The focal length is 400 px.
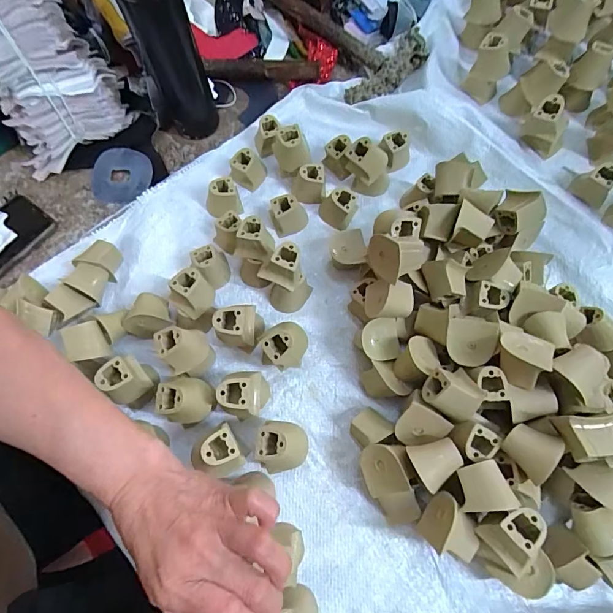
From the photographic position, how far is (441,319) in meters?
0.413

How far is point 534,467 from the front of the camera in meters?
0.332

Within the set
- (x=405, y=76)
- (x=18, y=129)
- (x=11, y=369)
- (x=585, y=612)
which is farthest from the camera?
(x=405, y=76)

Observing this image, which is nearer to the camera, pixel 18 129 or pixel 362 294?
pixel 362 294

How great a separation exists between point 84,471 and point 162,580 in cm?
8.6

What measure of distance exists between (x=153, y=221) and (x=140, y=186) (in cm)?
6.0

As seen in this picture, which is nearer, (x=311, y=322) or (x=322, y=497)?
(x=322, y=497)

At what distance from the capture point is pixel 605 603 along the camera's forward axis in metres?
0.369

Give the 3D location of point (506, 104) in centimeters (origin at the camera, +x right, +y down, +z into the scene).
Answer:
(28.4, -28.7, 57.1)

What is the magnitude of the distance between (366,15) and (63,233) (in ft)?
1.850

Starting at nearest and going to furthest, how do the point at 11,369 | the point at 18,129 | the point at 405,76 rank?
1. the point at 11,369
2. the point at 18,129
3. the point at 405,76

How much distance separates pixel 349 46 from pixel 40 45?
0.399 m

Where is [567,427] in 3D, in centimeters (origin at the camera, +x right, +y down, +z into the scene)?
(21.8, 10.1, 33.4)

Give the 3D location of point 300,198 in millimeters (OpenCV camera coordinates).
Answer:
(-8, -141, 523)

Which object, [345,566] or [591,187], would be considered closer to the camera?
[345,566]

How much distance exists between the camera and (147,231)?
514 millimetres

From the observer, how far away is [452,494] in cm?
35.3

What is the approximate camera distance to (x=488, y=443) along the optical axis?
365 mm

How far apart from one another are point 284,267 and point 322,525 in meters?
0.261

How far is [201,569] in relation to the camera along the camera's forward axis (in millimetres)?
235

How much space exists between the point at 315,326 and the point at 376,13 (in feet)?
1.725

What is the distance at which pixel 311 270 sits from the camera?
494 mm

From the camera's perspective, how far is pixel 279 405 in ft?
1.435
